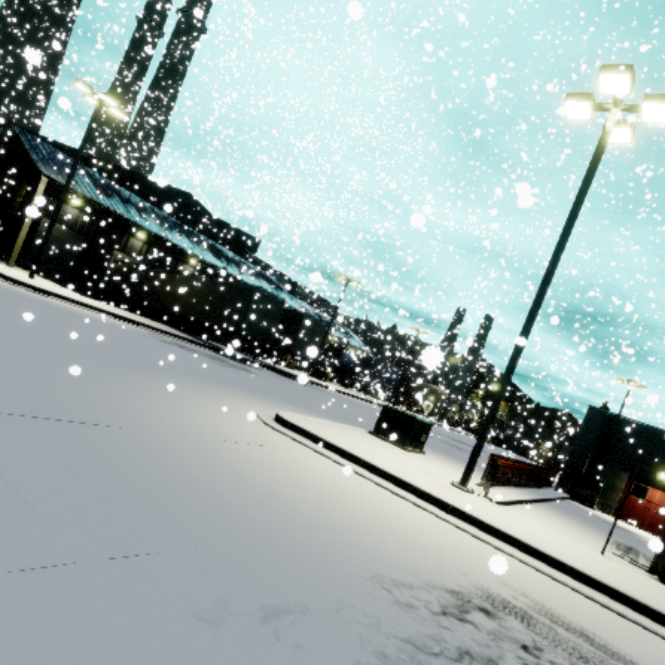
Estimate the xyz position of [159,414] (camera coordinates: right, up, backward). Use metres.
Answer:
(-2.84, -1.42, -8.08)

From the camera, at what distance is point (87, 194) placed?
30.6 metres

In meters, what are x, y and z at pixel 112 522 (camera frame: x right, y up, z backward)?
(-1.71, -1.52, -3.73)

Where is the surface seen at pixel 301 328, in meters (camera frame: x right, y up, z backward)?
(-2.00, 0.06, -32.91)

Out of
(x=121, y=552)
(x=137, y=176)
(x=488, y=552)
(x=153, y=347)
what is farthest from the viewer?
(x=137, y=176)

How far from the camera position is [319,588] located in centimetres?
382

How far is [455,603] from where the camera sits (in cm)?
454

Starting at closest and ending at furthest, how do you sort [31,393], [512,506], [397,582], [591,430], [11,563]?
[11,563]
[397,582]
[31,393]
[512,506]
[591,430]

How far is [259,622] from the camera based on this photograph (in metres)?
3.04

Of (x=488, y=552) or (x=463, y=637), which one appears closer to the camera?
(x=463, y=637)

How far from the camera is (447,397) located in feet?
231

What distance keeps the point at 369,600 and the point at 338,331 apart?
6202 centimetres

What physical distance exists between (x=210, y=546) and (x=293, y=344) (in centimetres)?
2893

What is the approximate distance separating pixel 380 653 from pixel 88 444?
12.7 feet

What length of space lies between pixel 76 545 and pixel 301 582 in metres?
1.71

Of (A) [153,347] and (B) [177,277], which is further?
(B) [177,277]

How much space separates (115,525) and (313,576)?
167 cm

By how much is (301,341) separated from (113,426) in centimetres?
2673

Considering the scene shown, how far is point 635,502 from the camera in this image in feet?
72.4

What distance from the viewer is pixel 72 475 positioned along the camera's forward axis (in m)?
4.38

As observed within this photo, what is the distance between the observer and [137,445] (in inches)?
234

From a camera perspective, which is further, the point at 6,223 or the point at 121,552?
the point at 6,223

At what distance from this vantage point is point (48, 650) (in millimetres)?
2241
